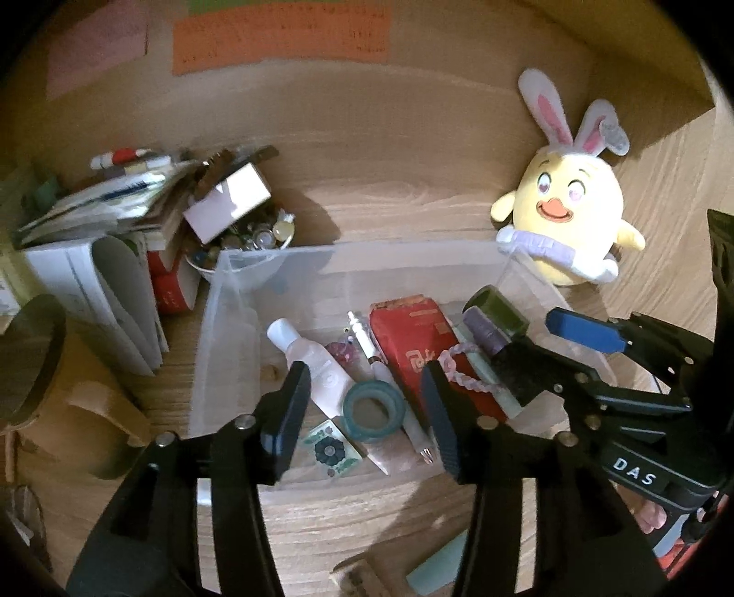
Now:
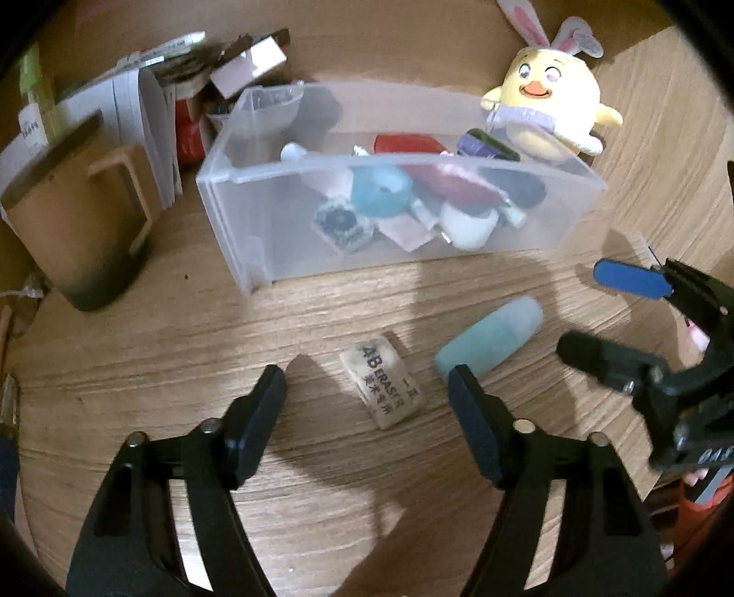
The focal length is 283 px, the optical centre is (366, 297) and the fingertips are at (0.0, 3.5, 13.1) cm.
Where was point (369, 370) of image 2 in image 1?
[352, 587]
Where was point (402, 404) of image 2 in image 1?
out of view
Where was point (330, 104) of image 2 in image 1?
[321, 257]
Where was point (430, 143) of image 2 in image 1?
[431, 322]
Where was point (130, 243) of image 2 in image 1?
[127, 440]
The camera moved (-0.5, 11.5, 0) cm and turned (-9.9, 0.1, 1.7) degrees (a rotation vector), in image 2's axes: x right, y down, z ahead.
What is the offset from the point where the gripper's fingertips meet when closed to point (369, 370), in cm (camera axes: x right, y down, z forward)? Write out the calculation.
Match in image 1: (352, 587)
Lens distortion: too large to triangulate
Depth by eye ≈ 12.2 cm
Right of the camera ≈ 0.2 cm
Down from the camera ≈ 3.3 cm
From the fingertips = (right, down, depth) - fingertips = (0.2, 3.3, 12.2) - (0.0, 3.5, 13.1) = (0.2, -0.2, -0.9) cm
Between the fingers? yes
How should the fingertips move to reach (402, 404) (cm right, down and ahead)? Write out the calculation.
Match in image 1: out of view, so can't triangulate
Depth by eye ≈ 11.4 cm
Right of the camera ≈ 1.5 cm
Down from the camera ≈ 4.6 cm
From the fingertips = (right, down, depth) - fingertips = (1.5, 4.6, 11.4) - (0.0, 3.5, 13.1) = (1.5, 1.1, -1.7) cm
Between the fingers? yes
